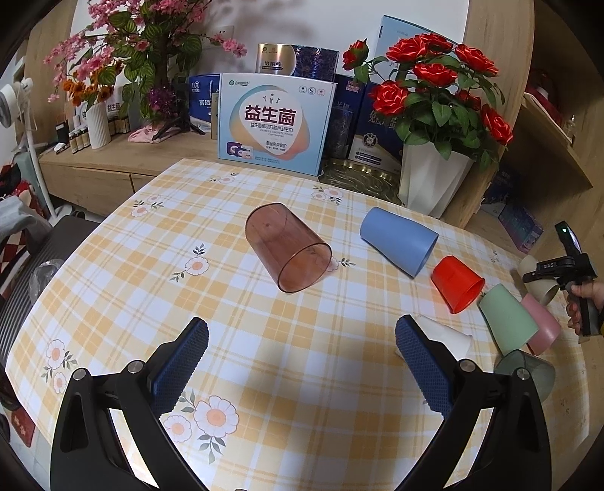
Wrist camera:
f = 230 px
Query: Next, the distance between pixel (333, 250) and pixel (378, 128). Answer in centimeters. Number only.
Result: 47.6
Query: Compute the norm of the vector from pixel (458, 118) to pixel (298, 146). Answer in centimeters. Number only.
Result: 35.9
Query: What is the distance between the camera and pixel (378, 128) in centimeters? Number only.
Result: 58.2
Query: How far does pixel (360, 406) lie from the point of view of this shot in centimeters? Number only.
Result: 17.7
